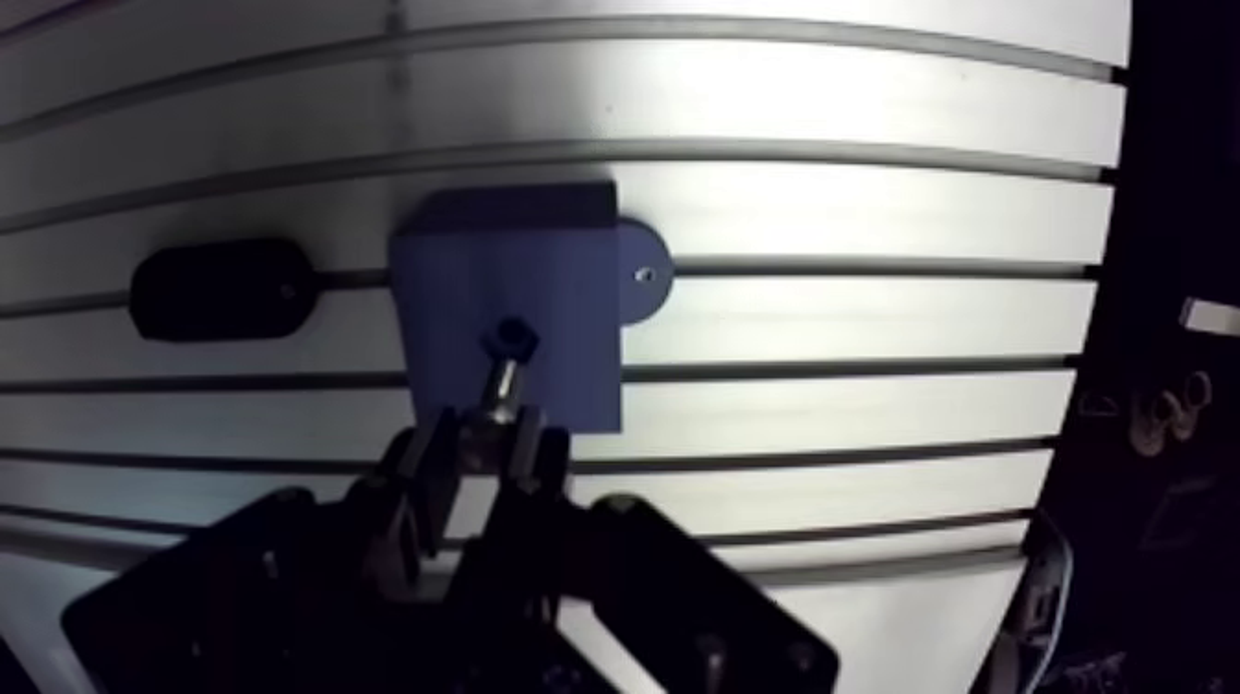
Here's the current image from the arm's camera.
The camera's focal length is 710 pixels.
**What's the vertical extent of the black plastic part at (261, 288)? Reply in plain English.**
It's 1.8 centimetres tall.

